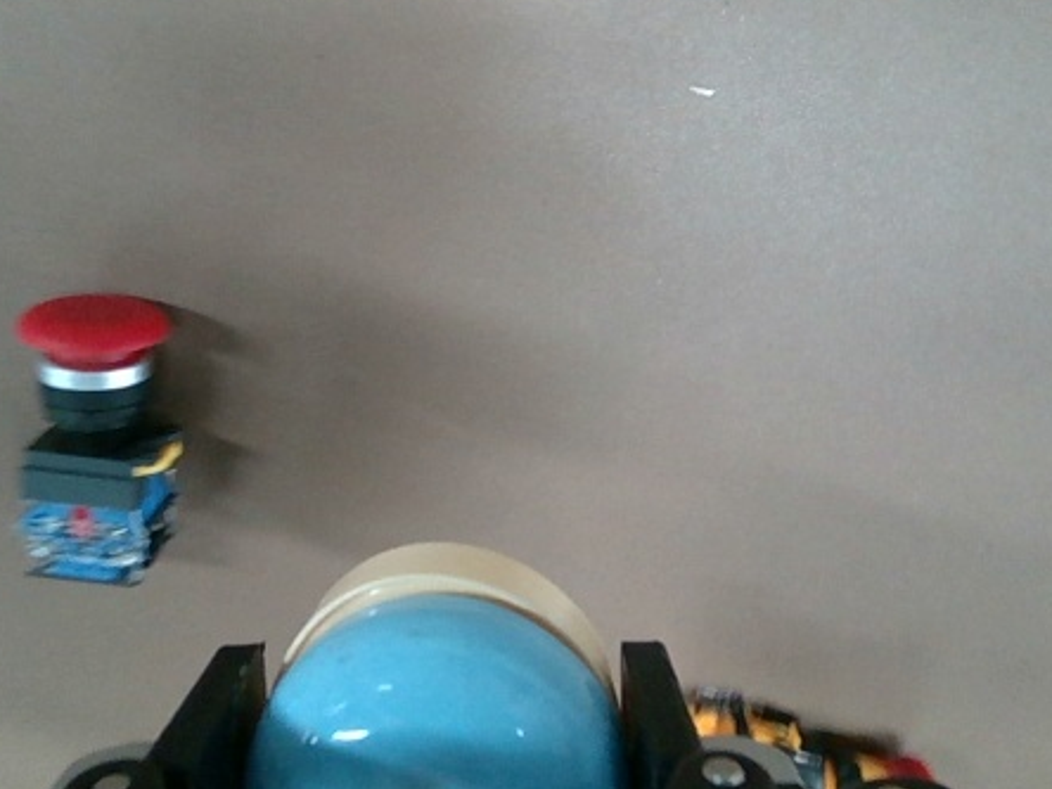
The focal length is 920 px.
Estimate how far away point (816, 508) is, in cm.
27.9
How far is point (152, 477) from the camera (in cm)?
26.0
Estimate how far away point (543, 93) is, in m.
0.25
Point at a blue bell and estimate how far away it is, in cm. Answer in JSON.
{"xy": [434, 785], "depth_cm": 12.1}
